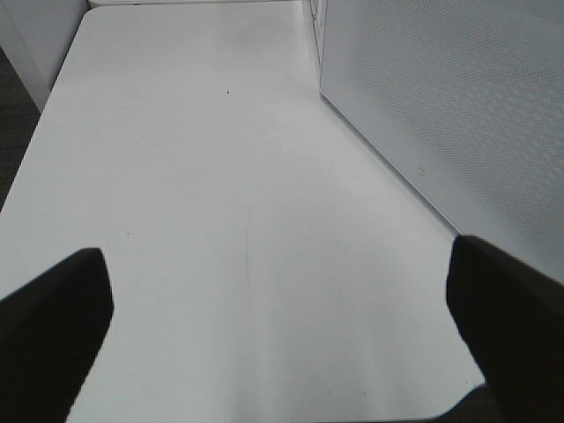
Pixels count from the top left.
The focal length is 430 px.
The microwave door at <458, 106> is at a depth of 34.8 centimetres.
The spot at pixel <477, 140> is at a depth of 34.5 centimetres.
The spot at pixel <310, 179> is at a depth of 47.3 centimetres.
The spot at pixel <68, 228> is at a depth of 44.0 centimetres.
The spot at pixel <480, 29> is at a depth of 30.2 centimetres.
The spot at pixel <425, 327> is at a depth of 36.8 centimetres.
